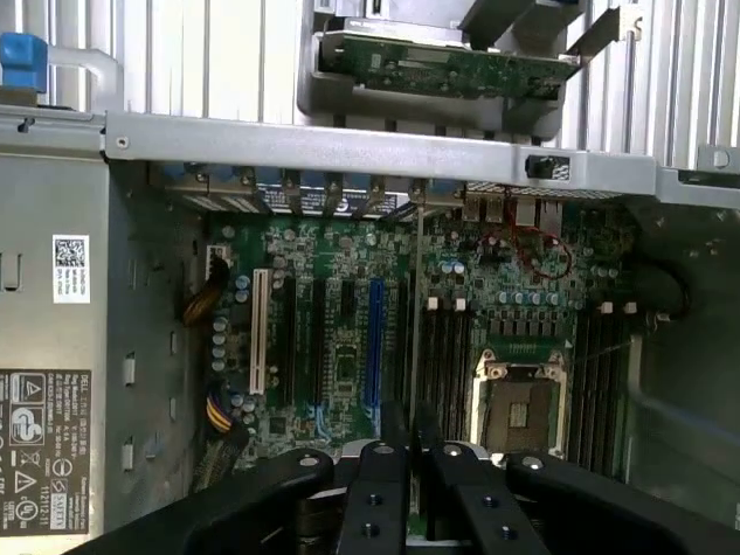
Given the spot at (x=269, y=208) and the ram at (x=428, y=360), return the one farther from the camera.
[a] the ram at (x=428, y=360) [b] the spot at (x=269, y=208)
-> a
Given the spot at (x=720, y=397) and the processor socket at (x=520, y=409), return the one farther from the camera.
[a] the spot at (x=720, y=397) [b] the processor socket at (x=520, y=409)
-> b
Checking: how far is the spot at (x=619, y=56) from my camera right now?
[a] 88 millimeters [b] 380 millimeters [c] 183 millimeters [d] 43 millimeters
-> b
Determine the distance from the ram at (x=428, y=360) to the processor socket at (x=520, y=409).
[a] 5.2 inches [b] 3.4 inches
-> b
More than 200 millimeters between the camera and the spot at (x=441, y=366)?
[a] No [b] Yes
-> b
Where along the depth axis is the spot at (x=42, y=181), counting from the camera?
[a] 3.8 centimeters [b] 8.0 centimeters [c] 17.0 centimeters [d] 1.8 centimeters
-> c
